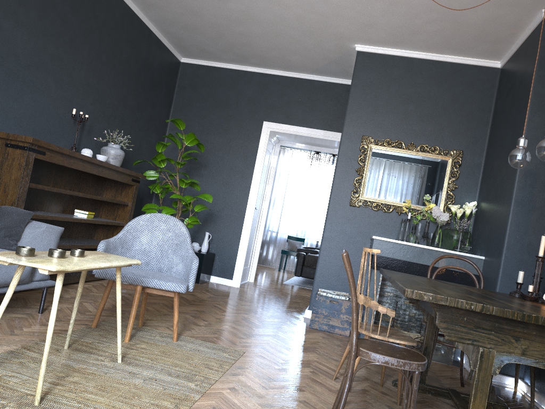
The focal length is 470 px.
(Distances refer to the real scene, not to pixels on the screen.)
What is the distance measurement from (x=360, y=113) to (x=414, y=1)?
4.35ft

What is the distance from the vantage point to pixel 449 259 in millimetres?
4285

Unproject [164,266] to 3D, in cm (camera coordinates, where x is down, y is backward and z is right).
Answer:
(38, -329, -75)

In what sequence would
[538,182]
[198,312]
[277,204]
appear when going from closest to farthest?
[538,182] < [198,312] < [277,204]

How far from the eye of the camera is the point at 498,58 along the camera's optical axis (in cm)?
482

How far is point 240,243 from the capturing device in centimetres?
636

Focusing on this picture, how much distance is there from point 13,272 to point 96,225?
256 cm

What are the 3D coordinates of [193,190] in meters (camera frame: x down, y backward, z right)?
(-0.30, -6.56, -1.09)

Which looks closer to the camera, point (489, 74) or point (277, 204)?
point (489, 74)

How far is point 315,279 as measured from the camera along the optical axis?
5.07 metres

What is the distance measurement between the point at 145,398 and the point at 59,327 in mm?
1131

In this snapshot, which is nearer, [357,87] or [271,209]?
[357,87]

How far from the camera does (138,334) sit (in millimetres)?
3107

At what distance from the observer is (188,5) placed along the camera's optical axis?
16.3 ft

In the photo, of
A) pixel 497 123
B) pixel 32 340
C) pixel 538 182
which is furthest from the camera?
pixel 497 123

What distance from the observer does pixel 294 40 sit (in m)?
5.36

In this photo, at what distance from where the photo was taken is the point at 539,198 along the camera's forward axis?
3736 millimetres

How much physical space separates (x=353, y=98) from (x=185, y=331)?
10.2ft

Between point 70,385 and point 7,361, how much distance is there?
384 mm

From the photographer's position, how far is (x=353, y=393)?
2744 mm

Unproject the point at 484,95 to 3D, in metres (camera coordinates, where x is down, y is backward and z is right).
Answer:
(-1.21, -4.92, 2.20)

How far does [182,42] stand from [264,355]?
4.42 m

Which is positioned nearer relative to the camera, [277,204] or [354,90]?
[354,90]
